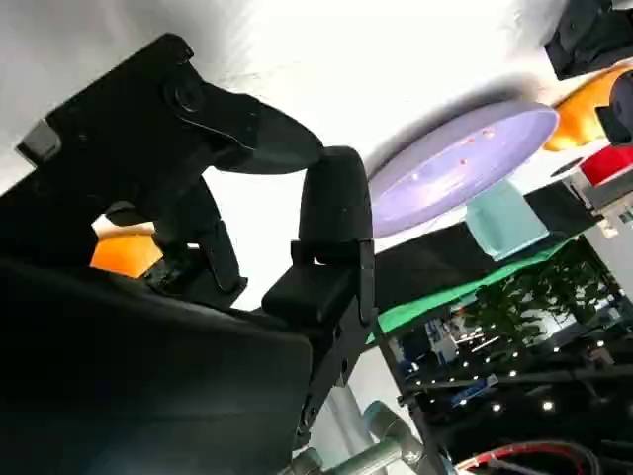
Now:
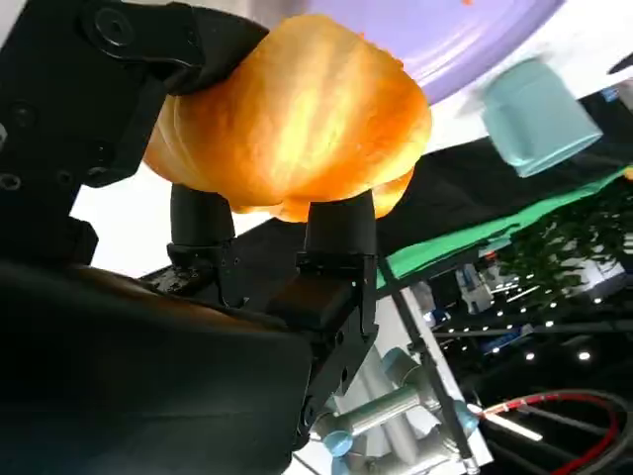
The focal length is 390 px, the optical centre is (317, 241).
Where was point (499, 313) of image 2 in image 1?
[465, 363]
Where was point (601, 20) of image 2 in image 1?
[543, 154]
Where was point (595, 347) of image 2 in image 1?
[558, 397]
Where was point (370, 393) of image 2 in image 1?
[351, 448]
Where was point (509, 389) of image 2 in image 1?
[478, 442]
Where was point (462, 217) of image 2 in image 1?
[439, 281]
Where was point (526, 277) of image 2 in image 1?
[490, 328]
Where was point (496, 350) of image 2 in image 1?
[463, 402]
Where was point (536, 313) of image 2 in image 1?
[500, 363]
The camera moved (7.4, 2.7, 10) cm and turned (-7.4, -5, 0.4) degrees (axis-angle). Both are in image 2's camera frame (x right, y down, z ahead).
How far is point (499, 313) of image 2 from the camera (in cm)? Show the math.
In image 1: (465, 363)
Lens distortion: small
With the camera's turn undone = (465, 363) rotated by (7.4, 5, -0.4) degrees = (501, 312)
Disparity in x = 501 − 499 = 2 px, too small to triangulate
Depth by eye ≈ 481.3 cm
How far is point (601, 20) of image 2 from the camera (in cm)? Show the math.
In image 1: (543, 154)
Lens distortion: small
With the camera's turn undone = (543, 154) rotated by (7.4, 5, -0.4) degrees = (601, 90)
Disparity in y = 90 − 20 = 70 px
Pixels from centre = 90 − 241 = -151 px
Depth = (focal length × move down − pixels from centre × move ahead) / disparity = (390 × 2.7 − (-151) × 10) / 70 = (1053 − (-1510)) / 70 = 2563 / 70 = 36.6 cm
